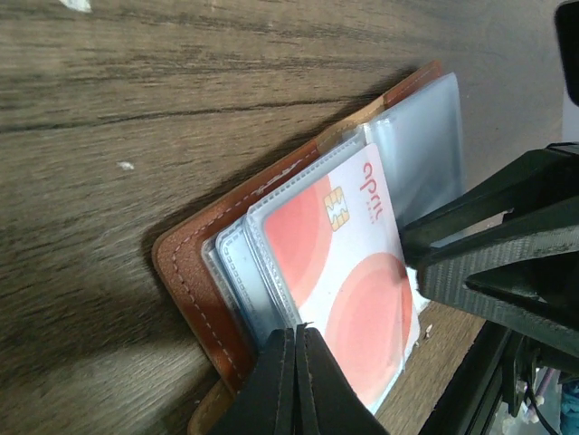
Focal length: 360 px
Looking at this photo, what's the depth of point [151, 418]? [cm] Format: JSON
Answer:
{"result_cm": 7.9}
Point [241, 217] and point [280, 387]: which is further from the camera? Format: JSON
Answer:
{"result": "point [241, 217]"}
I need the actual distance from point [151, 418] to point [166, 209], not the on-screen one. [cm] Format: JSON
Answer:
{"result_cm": 4.7}
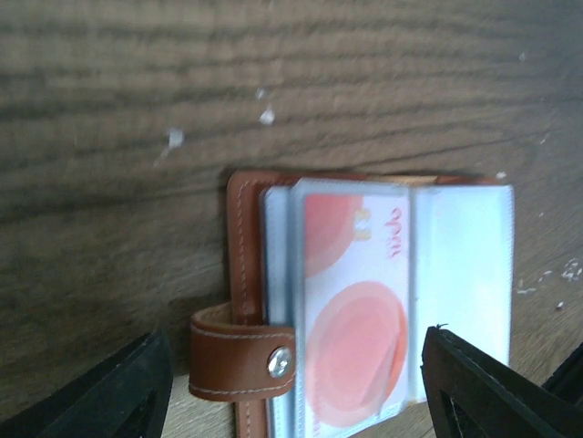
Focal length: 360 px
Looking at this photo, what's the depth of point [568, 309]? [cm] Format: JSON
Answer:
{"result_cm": 27.6}
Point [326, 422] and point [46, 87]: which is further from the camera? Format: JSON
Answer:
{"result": "point [326, 422]"}
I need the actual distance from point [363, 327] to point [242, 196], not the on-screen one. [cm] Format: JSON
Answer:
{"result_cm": 6.6}
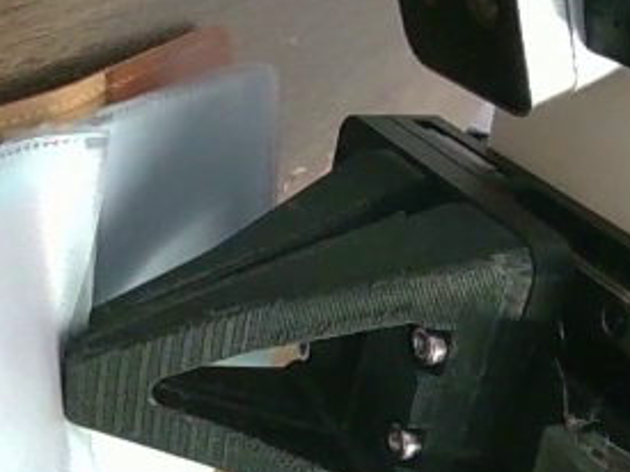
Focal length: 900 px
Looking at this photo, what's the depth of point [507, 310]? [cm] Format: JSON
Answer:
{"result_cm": 16.0}
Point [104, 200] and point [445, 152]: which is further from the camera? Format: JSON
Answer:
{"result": "point [445, 152]"}
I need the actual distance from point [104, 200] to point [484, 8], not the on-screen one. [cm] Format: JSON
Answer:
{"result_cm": 7.5}
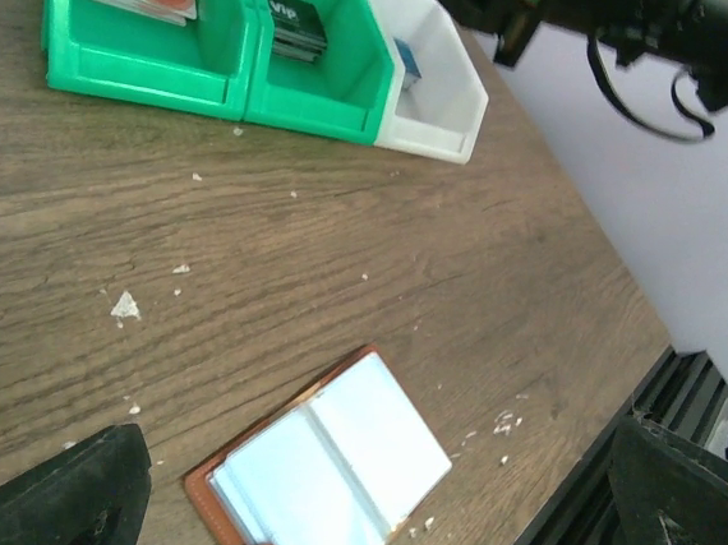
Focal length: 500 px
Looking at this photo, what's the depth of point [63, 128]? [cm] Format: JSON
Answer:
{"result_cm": 31.6}
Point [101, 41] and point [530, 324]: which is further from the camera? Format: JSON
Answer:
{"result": "point [530, 324]"}
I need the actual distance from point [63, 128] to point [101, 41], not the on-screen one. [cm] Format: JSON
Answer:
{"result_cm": 8.6}
